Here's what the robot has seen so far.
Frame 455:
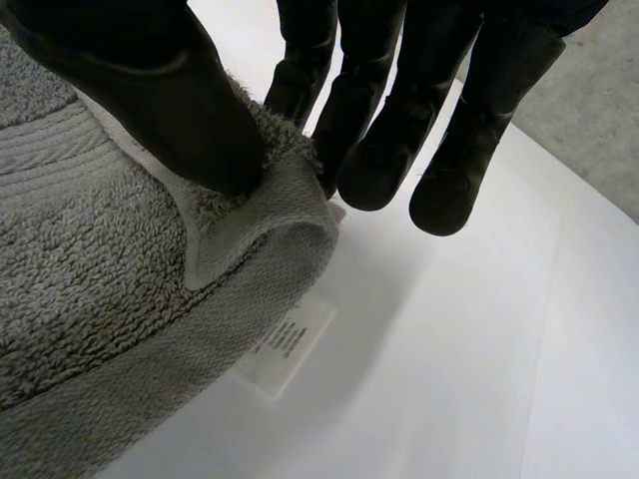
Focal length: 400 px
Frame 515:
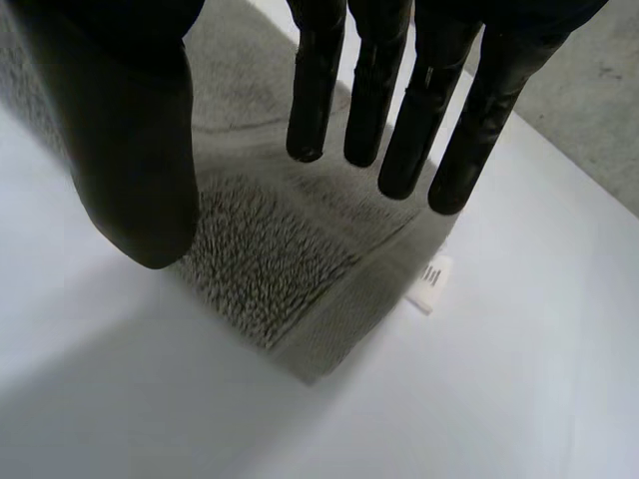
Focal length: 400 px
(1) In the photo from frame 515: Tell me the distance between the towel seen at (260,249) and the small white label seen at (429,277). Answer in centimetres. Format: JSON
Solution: {"answer_cm": 9.7}
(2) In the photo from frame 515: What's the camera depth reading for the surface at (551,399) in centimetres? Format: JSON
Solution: {"answer_cm": 20.1}
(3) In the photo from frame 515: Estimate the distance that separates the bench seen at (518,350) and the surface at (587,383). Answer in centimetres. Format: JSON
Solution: {"answer_cm": 5.5}
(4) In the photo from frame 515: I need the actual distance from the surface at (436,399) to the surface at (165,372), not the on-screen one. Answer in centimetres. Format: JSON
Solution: {"answer_cm": 11.0}
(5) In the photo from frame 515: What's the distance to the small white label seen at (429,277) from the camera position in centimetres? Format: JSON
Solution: {"answer_cm": 21.2}
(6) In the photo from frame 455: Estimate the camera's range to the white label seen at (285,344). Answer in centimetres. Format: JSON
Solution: {"answer_cm": 14.3}
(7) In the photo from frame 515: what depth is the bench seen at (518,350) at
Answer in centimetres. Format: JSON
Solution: {"answer_cm": 21.2}
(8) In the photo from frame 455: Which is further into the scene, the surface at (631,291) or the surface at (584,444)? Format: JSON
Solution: {"answer": "surface at (631,291)"}
